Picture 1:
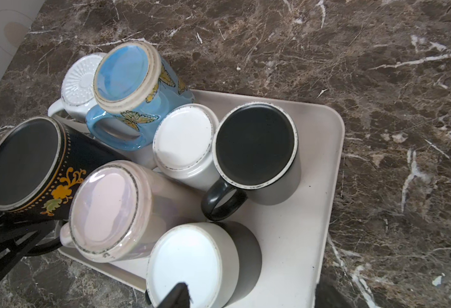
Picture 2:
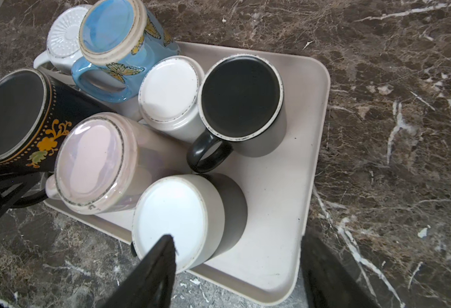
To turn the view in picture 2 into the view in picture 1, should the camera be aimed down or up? up
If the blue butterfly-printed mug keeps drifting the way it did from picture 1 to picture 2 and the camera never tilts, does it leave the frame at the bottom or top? top
